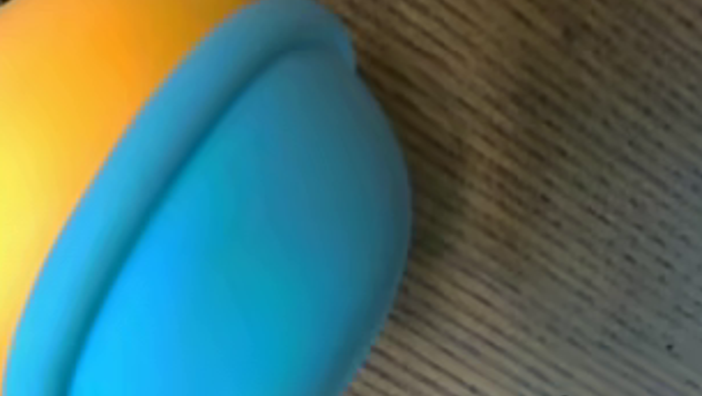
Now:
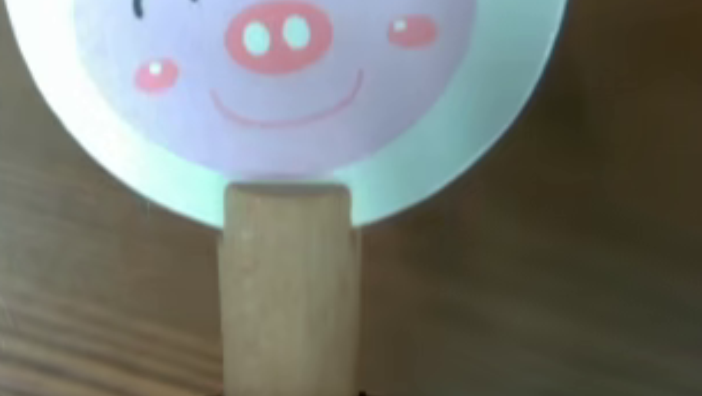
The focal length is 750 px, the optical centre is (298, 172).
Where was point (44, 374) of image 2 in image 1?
out of view
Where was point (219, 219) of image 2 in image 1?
out of view
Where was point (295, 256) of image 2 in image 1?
out of view
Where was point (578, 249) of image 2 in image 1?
out of view
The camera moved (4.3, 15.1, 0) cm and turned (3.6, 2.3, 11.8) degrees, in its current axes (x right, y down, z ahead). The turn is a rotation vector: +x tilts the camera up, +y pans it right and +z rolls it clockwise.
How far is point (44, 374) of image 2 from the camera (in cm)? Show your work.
In image 1: out of view, so can't triangulate
Depth ~ 17.7 cm
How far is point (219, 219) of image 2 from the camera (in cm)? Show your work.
In image 1: out of view, so can't triangulate
Depth ~ 8.3 cm
